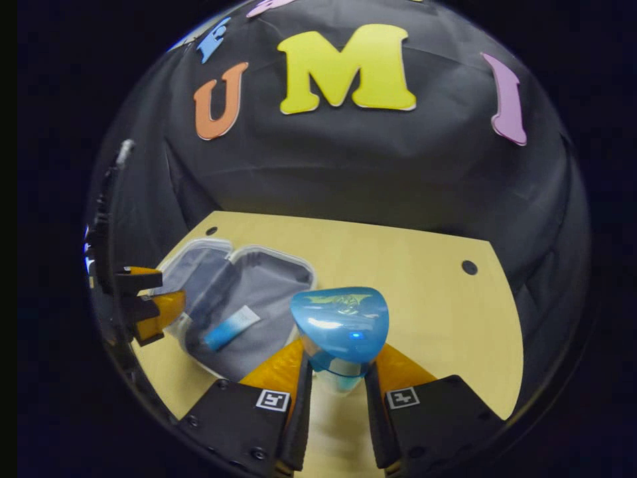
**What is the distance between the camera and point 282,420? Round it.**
2 inches

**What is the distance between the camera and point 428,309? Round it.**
14 inches

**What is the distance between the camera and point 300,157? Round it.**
23 inches

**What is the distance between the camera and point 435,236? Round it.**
22 inches

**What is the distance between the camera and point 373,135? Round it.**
20 inches

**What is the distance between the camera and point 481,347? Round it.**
10 inches

